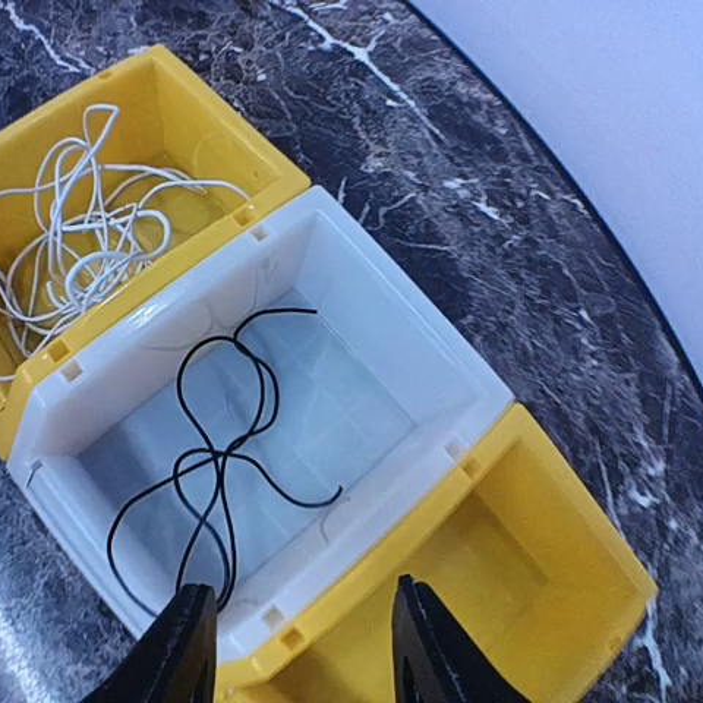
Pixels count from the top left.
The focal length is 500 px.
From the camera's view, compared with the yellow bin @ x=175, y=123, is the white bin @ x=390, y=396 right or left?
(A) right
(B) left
A
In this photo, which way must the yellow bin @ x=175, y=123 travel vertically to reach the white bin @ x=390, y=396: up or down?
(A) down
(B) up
A
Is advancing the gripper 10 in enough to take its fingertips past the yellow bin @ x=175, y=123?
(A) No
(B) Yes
B
